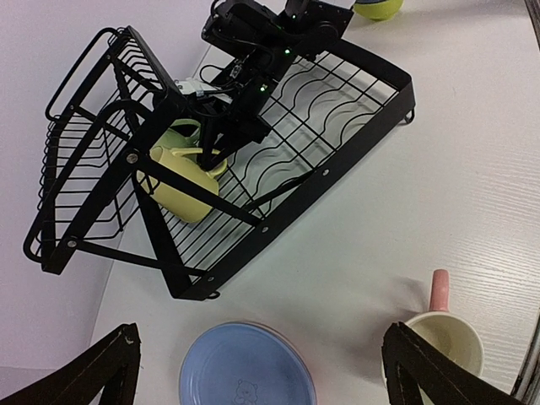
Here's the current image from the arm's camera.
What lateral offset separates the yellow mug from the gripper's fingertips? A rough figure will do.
Left by 11 centimetres

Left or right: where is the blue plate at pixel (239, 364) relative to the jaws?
Left

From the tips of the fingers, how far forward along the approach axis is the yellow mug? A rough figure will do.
Approximately 29 centimetres

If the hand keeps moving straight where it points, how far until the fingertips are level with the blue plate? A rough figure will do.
Approximately 14 centimetres

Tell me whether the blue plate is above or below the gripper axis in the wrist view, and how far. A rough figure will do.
Down by 24 centimetres

